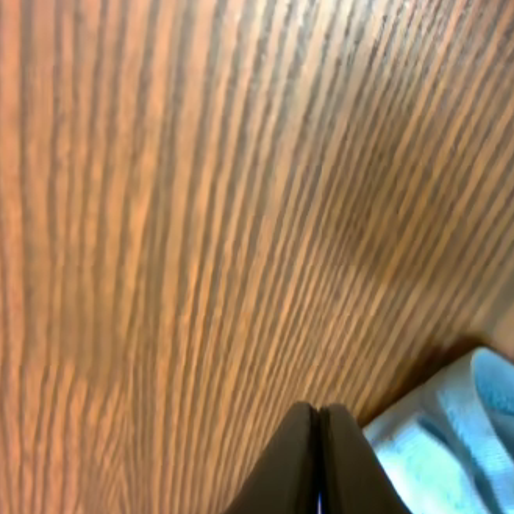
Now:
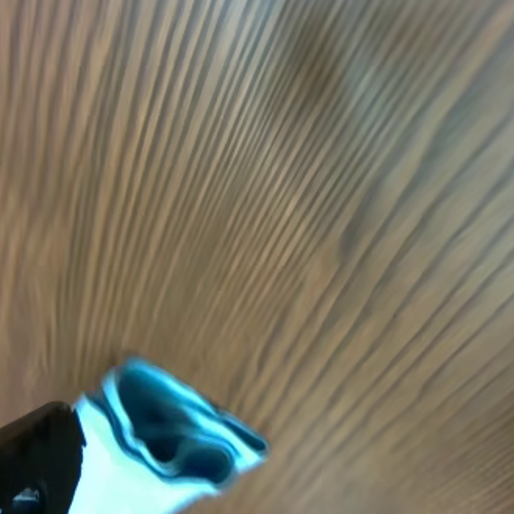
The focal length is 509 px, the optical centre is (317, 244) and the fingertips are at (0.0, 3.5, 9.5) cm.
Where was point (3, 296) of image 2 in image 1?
[71, 467]
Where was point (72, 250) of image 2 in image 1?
[136, 419]
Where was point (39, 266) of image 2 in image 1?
[104, 436]
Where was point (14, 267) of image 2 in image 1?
[78, 439]
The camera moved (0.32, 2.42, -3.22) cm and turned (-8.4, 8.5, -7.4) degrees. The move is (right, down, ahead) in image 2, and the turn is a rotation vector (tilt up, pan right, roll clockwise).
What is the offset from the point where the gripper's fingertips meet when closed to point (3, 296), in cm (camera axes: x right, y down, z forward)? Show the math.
Match in image 1: (71, 467)
Lens distortion: small
Without the rotation = (71, 467) rotated by (8.4, -8.5, 7.4) degrees = (-39, 360)
Shift in y = 360 − 296 = 64 px
Pixels from centre = 360 − 244 = 116 px
Depth = (focal length × move down − pixels from centre × move ahead) ÷ shift = (509 × 2.42 − 116 × (-3.22)) ÷ 64 = (1231.78 − (-373.52)) ÷ 64 = 1605.3 ÷ 64 = 25.1 cm
Right of the camera ≈ -15.7 cm
Down from the camera ≈ 2.5 cm
Offset = (right, down, depth) − fingertips = (-15.7, 2.5, 25.1) − (0.0, 3.5, 9.5) = (-15.7, -1.0, 15.6) cm
Between the fingers? no
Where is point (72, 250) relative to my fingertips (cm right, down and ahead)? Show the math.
Match in image 1: (136, 419)
Lens distortion: small
Without the rotation = (136, 419) rotated by (8.4, -8.5, 7.4) degrees = (37, 318)
Shift in y = 318 − 250 = 68 px
Pixels from centre = 318 − 244 = 74 px
Depth = (focal length × move down − pixels from centre × move ahead) ÷ shift = (509 × 2.42 − 74 × (-3.22)) ÷ 68 = (1231.78 − (-238.28)) ÷ 68 = 1470.06 ÷ 68 = 21.6 cm
Right of the camera = (x − centre x) × depth ÷ focal length = (72 − 317) × 21.6 ÷ 509 = -10.4 cm
Down from the camera = (y − centre y) × depth ÷ focal length = (250 − 244) × 21.6 ÷ 509 = 0.3 cm
Offset = (right, down, depth) − fingertips = (-10.4, 0.3, 21.6) − (0.0, 3.5, 9.5) = (-10.4, -3.2, 12.1) cm
Between the fingers? no
